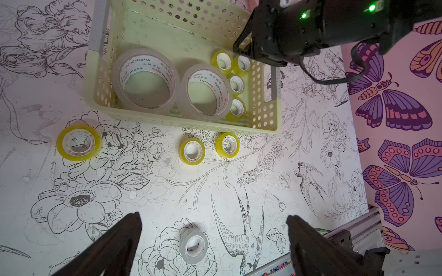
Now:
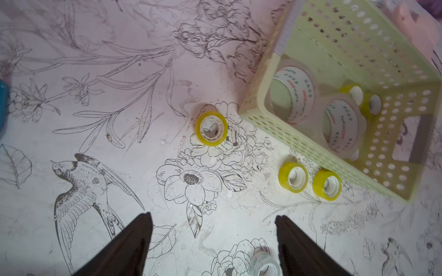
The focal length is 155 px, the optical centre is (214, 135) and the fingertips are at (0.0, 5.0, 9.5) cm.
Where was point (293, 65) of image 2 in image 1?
[138, 54]
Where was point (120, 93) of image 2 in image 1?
out of view
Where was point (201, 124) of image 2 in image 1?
[65, 143]
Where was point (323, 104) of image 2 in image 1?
[186, 80]
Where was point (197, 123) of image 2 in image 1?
[57, 144]
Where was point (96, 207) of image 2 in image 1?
out of view
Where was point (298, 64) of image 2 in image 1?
[144, 52]
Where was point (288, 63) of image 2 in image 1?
[132, 53]
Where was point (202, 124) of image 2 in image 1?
[69, 142]
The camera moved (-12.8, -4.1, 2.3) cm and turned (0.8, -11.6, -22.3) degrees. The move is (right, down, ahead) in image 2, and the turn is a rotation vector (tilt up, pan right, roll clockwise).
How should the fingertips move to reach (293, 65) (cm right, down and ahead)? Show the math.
Same point in image 1: (138, 54)
Lens distortion: small
Corrected for the turn = (138, 54) rotated by (-0.8, 11.6, 22.3) degrees = (206, 45)
Parallax in x = 206 − 293 = -87 px
Pixels from centre = 206 − 214 = -8 px
Depth = (focal length × move right − pixels from centre × move ahead) ÷ parallax = (155 × (-12.8) − (-8) × 2.3) ÷ (-87) = (-1984 − (-18.4)) ÷ (-87) = -1965.6 ÷ (-87) = 22.6 cm
Right of the camera ≈ 11.6 cm
Down from the camera ≈ -9.6 cm
Offset = (right, down, depth) − fingertips = (11.6, -9.6, 22.6) − (0.0, 5.0, 9.5) = (11.6, -14.6, 13.1) cm
Is that point where the fingertips would close? no
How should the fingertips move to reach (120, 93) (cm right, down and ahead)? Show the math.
Same point in image 1: out of view, so can't triangulate
Depth ≈ 20.9 cm
Right of the camera ≈ -12.6 cm
Down from the camera ≈ -5.4 cm
Offset = (right, down, depth) − fingertips = (-12.6, -5.4, 20.9) − (0.0, 5.0, 9.5) = (-12.6, -10.4, 11.4) cm
Is that point where the fingertips would close? no
